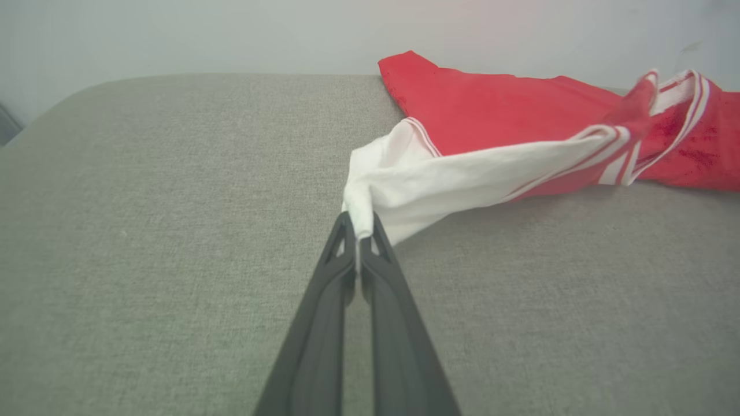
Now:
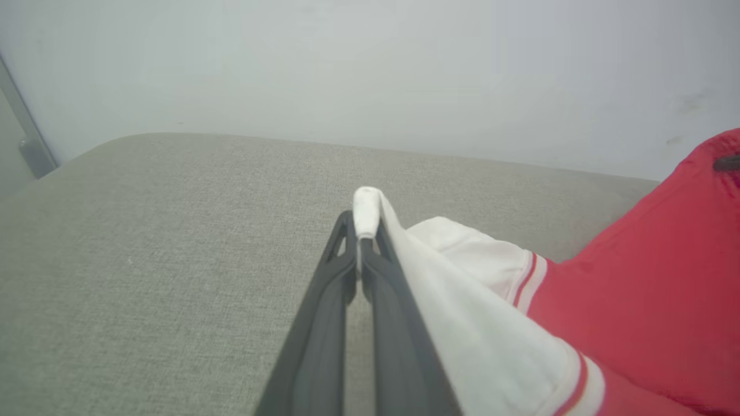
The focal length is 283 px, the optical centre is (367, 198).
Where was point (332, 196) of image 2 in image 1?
[339, 136]
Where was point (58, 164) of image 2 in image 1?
[21, 127]
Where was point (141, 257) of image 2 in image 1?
[136, 228]
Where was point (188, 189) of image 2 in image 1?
[173, 143]
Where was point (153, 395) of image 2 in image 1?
[185, 377]
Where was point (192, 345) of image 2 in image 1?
[216, 319]
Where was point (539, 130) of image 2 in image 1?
[552, 42]
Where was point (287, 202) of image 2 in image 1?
[289, 147]
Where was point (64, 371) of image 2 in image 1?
[79, 364]
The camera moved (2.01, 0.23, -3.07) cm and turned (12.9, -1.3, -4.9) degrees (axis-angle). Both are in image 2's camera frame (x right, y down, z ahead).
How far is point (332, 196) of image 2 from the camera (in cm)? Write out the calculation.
Match in image 1: (339, 136)
Lens distortion: small
Corrected for the turn = (339, 136) rotated by (-12.9, 1.3, 4.9) degrees = (349, 199)
Disparity in x = 349 − 332 = 17 px
Pixels from centre = 349 − 367 = -18 px
Depth = (focal length × move right − pixels from centre × move ahead) ÷ disparity = (283 × 2.01 − (-18) × (-3.07)) ÷ 17 = (568.83 − 55.26) ÷ 17 = 513.57 ÷ 17 = 30.2 cm
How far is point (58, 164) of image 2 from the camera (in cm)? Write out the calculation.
Match in image 1: (21, 127)
Lens distortion: too large to triangulate
Estimated depth ≈ 65.4 cm
